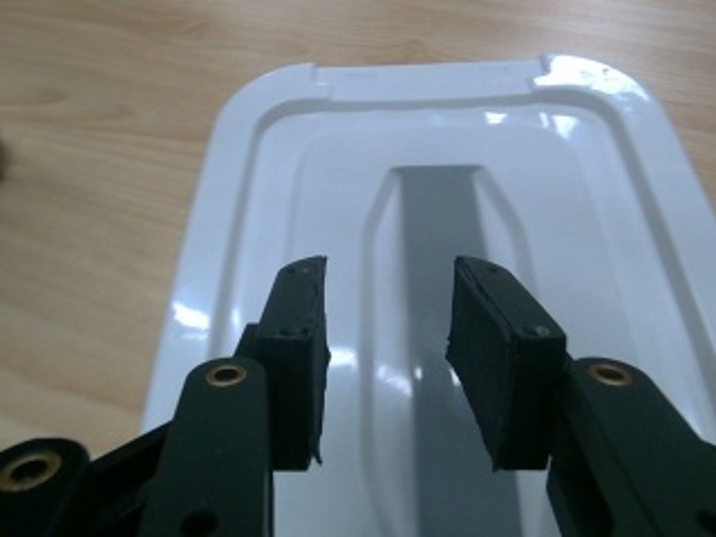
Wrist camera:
[request] Check which of the surface at (533,126) and the surface at (300,271) is farther from the camera.
[reply] surface at (533,126)
[request] Give a pixel on the lid, and its distance along the optical axis in centimeters. It may not be in the frame, in which case answer 'NOT_FOUND'.
[reply] (603,224), 16.3 centimetres
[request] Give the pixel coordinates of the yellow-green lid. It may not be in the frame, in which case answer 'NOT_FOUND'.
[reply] NOT_FOUND
